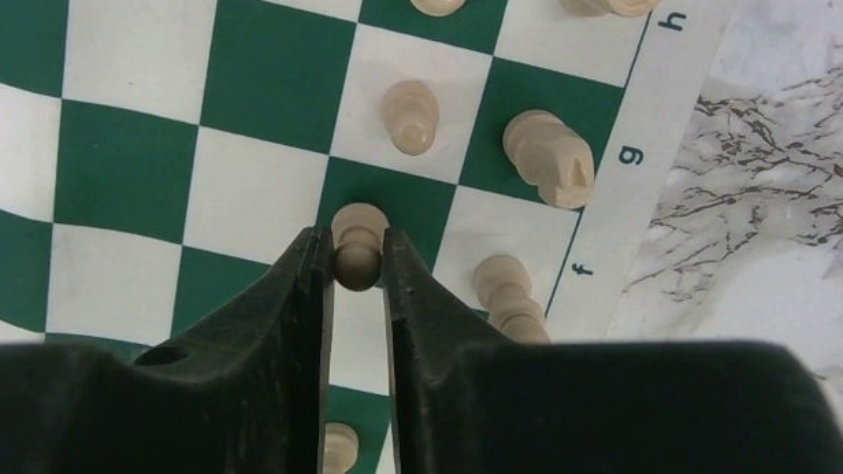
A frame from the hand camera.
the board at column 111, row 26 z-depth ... 6.2 inches
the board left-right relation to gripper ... Left
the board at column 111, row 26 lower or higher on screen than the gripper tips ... Higher
